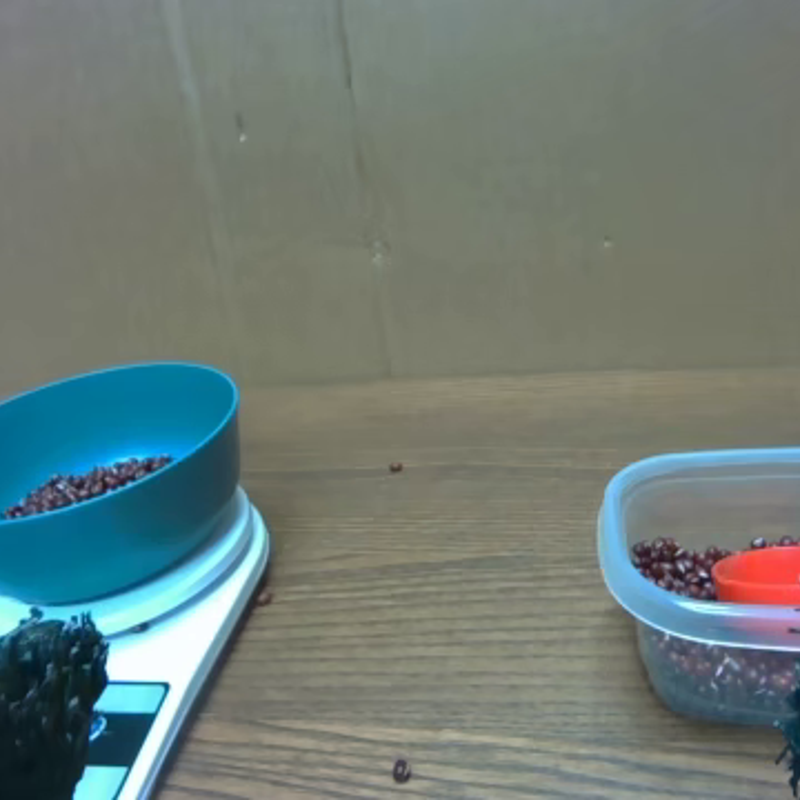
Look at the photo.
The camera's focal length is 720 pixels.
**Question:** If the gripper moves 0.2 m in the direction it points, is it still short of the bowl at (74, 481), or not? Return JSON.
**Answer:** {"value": true}

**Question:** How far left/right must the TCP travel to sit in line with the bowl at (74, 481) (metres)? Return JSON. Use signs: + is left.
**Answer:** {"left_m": 0.229}

